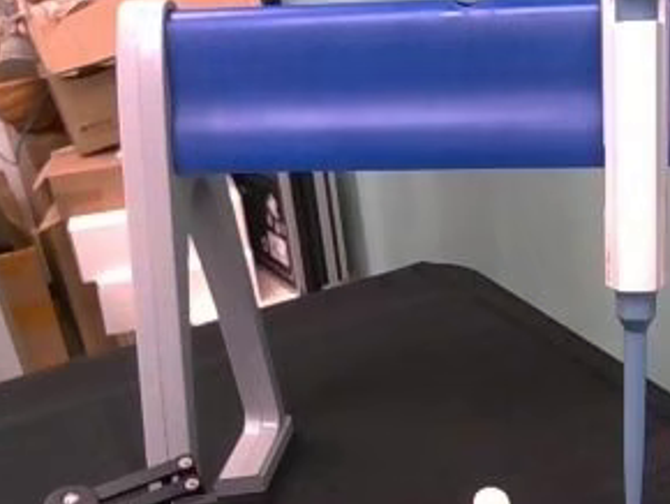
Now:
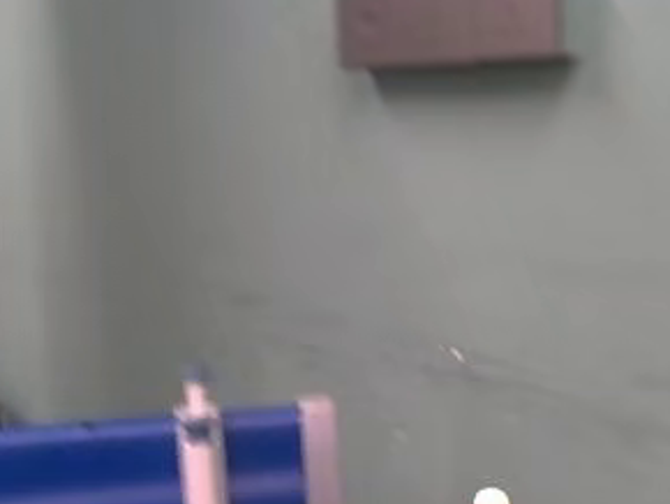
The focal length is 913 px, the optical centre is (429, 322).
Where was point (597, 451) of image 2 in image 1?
out of view
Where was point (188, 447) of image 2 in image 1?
[619, 26]
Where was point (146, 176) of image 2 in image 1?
out of view
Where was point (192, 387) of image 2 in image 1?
out of view
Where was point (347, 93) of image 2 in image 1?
out of view
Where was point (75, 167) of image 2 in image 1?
out of view
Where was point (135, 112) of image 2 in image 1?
out of view
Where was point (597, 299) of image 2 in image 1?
out of view
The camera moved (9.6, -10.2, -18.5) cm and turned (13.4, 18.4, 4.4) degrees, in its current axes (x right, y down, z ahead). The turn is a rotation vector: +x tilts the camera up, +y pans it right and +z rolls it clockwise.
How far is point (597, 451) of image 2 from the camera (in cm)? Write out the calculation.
In image 1: out of view, so can't triangulate
Depth ≈ 84.9 cm
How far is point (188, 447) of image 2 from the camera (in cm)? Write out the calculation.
In image 1: (619, 26)
Lens distortion: small
Corrected for the turn = (619, 26) rotated by (-13.4, -18.4, -4.4) degrees = (306, 251)
Shift in y = 251 − 447 = -196 px
Pixels from centre = 251 − 322 = -71 px
Depth = (focal length × move down − pixels from centre × move ahead) / shift = (913 × (-10.2) − (-71) × (-18.5)) / (-196) = (-9312.6 − 1313.5) / (-196) = -10626.1 / (-196) = 54.2 cm
